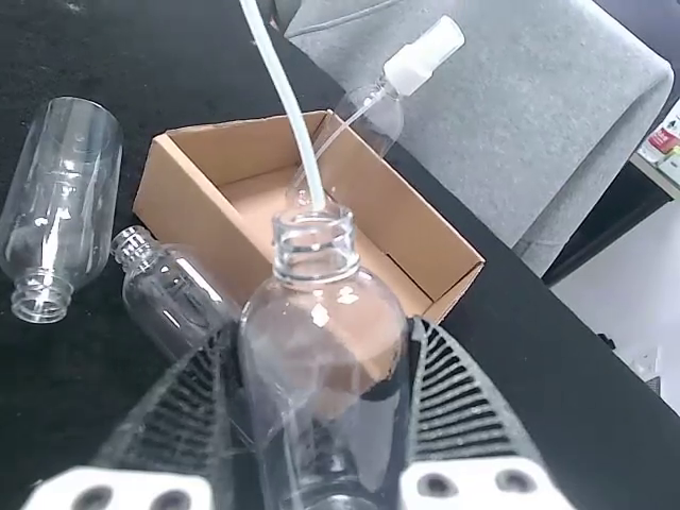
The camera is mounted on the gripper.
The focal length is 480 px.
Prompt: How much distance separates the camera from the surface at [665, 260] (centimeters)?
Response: 114.3 cm

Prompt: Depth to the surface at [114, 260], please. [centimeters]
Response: 23.1 cm

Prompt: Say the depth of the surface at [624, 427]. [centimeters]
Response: 35.4 cm

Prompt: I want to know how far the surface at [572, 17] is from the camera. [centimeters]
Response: 44.1 cm

